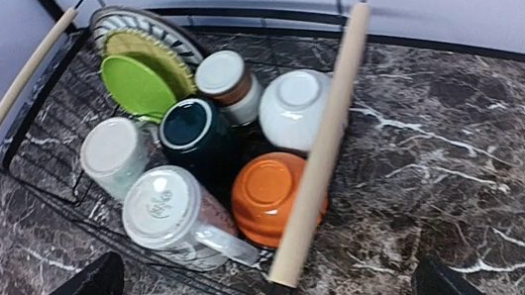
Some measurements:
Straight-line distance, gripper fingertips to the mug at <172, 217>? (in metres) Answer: 0.222 m.
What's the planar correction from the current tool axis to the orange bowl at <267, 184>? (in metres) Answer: Left 0.001 m and down 0.142 m.
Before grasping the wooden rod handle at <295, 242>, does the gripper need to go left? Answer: No.
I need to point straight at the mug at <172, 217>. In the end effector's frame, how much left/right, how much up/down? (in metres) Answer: Left 0.088 m and down 0.130 m.
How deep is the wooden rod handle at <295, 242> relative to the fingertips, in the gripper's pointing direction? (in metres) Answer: 0.084 m.
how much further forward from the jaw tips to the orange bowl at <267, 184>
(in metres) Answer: 0.224 m.
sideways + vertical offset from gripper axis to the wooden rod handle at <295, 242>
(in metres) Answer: Right 0.017 m and down 0.077 m.
